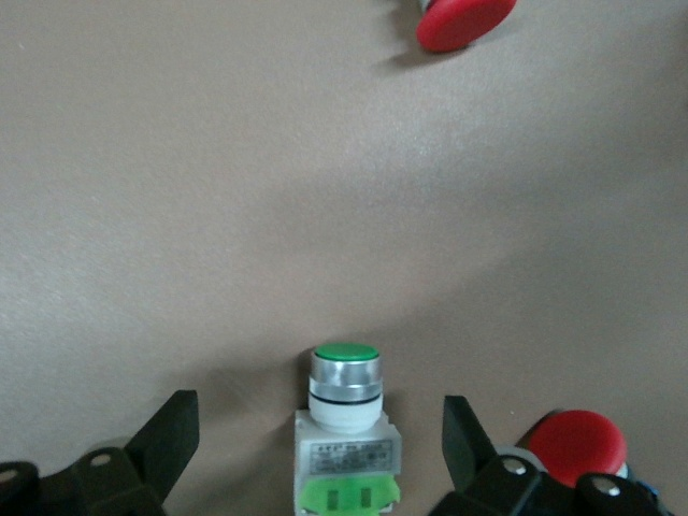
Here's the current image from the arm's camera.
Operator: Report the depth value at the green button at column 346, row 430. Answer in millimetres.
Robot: 147 mm
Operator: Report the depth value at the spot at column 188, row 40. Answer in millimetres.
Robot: 159 mm
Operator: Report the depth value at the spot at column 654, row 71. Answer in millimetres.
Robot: 195 mm
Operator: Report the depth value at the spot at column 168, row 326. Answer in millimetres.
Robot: 159 mm
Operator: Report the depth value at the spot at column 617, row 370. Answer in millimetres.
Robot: 195 mm
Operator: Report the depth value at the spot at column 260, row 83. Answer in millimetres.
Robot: 164 mm
